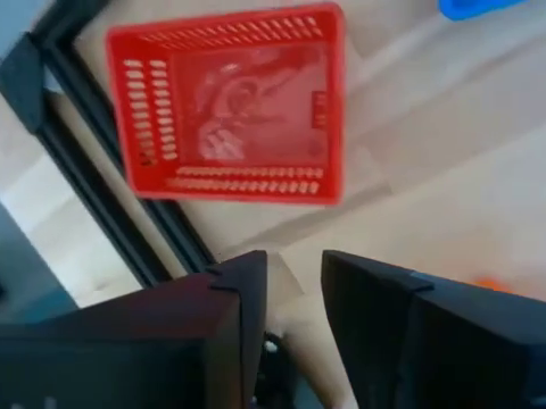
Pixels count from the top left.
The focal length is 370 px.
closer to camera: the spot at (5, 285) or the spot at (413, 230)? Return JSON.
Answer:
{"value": "spot at (413, 230)"}
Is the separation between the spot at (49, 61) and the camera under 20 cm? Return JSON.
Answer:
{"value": false}
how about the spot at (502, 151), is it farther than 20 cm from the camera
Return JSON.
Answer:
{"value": true}
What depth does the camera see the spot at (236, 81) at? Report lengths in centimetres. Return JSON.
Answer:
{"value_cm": 28.5}
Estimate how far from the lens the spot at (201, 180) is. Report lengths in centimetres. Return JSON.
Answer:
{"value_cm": 28.5}
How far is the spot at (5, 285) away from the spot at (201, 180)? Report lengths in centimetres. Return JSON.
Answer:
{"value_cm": 204.6}
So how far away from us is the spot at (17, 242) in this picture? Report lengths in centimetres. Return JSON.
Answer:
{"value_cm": 166.7}
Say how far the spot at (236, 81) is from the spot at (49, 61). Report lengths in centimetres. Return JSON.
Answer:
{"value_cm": 16.2}
